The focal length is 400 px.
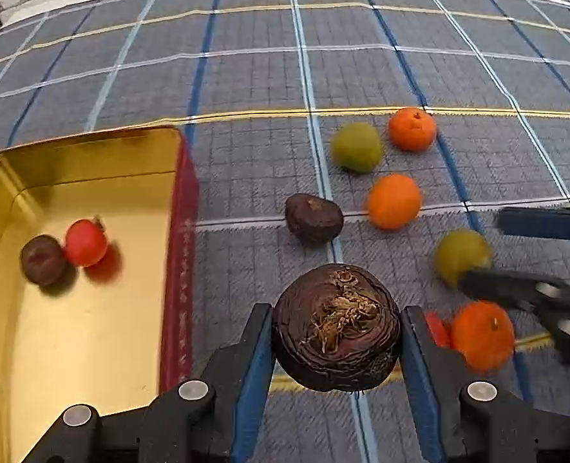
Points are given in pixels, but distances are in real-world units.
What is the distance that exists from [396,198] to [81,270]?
0.722ft

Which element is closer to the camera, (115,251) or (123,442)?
(123,442)

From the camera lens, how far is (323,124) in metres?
0.32

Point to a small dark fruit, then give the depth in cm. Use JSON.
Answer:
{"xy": [42, 261], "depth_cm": 23.3}

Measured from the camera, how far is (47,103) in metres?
0.36

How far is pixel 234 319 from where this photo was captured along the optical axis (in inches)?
9.16

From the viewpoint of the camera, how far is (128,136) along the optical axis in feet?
0.85

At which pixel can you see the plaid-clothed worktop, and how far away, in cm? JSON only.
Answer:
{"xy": [463, 47], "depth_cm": 39.6}

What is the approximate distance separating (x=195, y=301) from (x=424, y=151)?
20.9cm

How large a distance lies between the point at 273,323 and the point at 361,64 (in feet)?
1.09

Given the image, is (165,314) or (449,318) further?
(449,318)

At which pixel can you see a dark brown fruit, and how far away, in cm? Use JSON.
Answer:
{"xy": [337, 335], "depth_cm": 10.7}

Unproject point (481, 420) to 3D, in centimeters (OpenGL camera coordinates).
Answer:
(3.7, -3.8, -6.4)

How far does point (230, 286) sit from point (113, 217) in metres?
0.11

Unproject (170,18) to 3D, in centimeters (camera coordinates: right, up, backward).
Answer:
(-15.6, 27.0, -44.4)

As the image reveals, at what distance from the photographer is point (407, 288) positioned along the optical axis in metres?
0.24

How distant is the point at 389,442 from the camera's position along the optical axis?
0.19 m

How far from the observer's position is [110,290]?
245mm

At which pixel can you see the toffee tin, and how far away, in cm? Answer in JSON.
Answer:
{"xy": [12, 356], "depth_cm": 21.7}

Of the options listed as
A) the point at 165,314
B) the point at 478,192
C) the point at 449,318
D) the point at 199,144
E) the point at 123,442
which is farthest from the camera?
the point at 199,144

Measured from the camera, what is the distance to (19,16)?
52.8cm

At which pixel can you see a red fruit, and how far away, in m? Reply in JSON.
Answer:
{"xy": [86, 243], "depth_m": 0.235}
